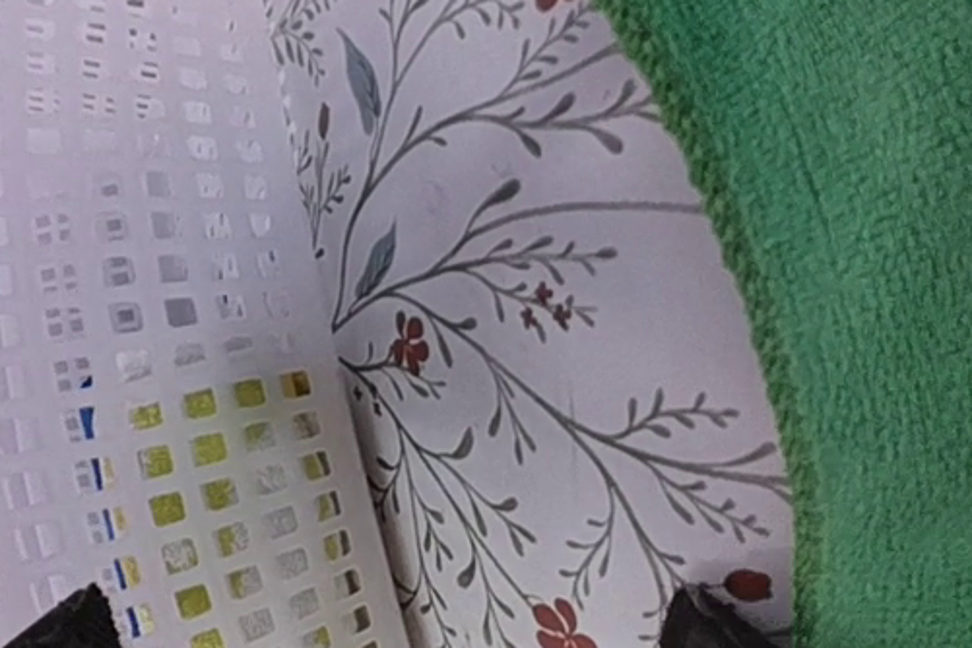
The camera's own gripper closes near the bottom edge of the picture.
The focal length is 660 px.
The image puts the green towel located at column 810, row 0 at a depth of 6.2 cm.
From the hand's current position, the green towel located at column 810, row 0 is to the right.
